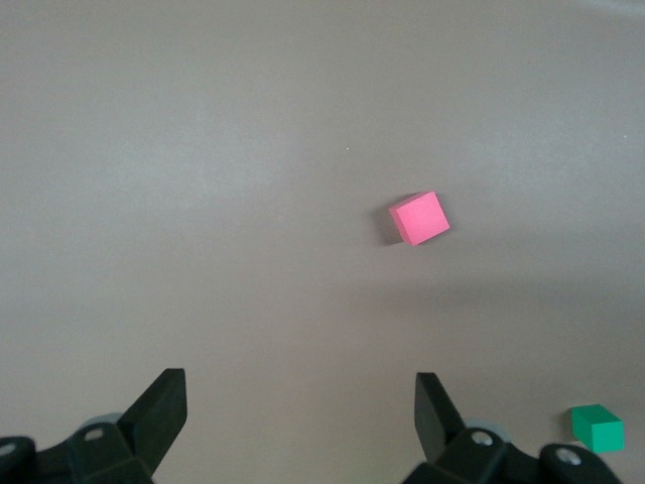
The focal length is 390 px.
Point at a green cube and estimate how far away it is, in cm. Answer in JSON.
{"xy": [599, 431], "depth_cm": 60.9}
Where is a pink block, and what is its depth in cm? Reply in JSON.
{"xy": [419, 217], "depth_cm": 55.5}
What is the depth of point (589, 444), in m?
0.62
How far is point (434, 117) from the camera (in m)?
0.60
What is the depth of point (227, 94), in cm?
58.8
